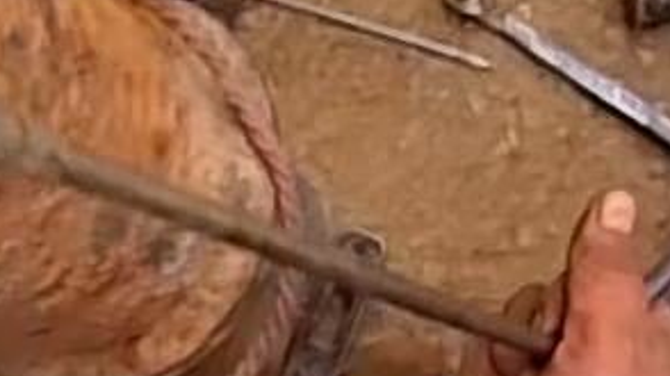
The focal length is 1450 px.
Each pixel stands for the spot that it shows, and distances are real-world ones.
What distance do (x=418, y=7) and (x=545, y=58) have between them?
5.6cm

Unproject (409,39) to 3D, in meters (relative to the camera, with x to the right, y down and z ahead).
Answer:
(0.031, -0.061, 0.601)

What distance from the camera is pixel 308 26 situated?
0.606 meters

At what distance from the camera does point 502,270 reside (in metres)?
0.601

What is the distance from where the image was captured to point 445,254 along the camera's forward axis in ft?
1.986

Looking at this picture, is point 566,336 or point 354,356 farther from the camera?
point 354,356

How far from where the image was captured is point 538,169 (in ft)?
1.967

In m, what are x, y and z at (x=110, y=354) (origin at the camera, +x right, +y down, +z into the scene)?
(-0.082, 0.061, 0.535)

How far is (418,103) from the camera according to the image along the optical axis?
603 millimetres

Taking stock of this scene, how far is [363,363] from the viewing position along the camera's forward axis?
612mm

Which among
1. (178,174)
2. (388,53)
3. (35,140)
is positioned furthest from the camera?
(388,53)

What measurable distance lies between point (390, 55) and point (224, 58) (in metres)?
0.097

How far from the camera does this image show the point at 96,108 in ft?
1.512

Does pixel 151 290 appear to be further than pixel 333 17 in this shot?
No

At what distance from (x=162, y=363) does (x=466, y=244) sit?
144 mm

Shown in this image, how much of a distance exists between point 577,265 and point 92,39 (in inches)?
6.91

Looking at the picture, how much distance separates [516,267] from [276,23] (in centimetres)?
14.2

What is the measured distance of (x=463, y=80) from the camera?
0.599 metres

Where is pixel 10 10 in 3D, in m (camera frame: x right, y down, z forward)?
(-0.094, -0.051, 0.433)

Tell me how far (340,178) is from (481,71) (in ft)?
0.244

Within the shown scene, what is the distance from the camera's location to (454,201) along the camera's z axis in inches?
23.86

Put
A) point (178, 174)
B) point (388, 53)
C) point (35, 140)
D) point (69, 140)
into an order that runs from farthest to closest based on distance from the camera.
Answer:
1. point (388, 53)
2. point (178, 174)
3. point (69, 140)
4. point (35, 140)
